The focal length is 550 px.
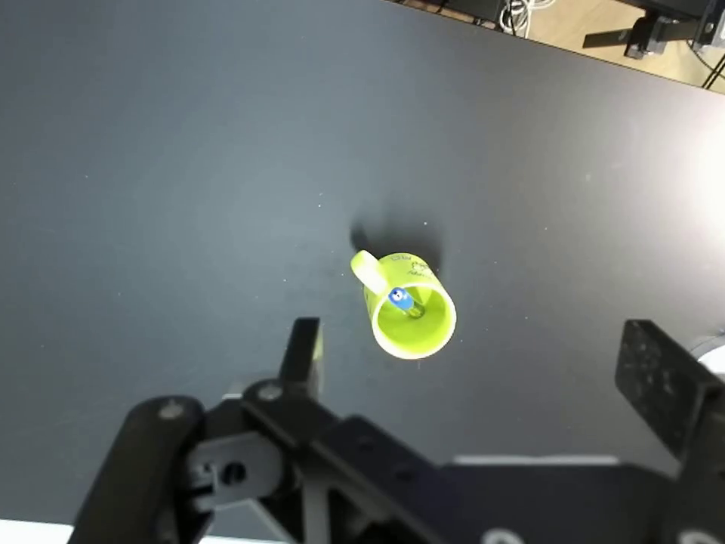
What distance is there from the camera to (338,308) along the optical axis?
65.4 centimetres

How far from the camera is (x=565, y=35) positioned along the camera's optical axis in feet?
4.778

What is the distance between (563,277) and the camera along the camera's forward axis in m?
0.674

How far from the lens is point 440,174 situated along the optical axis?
60.7 cm

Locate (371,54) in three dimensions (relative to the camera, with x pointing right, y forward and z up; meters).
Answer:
(0.009, 0.552, 0.217)

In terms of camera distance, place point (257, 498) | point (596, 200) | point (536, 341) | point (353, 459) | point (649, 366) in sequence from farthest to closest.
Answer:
point (536, 341) > point (596, 200) > point (649, 366) > point (257, 498) > point (353, 459)

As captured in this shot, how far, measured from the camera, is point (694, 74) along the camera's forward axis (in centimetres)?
152.5

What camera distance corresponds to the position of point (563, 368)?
0.727 m

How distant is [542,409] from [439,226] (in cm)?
31.0

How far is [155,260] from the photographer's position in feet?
1.989

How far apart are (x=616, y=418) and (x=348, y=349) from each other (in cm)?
40.0

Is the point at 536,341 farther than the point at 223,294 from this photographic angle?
Yes

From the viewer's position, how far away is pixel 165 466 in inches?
3.64

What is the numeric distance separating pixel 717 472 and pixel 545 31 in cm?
157.3

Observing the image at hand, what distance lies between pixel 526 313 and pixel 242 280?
349 mm

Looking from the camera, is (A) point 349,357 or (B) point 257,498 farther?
(A) point 349,357

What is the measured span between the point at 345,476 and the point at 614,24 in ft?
5.493

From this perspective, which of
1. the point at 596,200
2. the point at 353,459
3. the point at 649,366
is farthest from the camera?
the point at 596,200

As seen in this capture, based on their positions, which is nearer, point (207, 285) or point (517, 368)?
point (207, 285)

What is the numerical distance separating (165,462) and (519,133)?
0.576 metres

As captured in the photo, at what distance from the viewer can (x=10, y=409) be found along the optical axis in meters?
0.654

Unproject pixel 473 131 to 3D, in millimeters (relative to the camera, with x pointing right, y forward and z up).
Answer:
(119, 593, 151)

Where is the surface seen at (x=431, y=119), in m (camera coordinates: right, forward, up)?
(0.073, 0.583, 0.161)
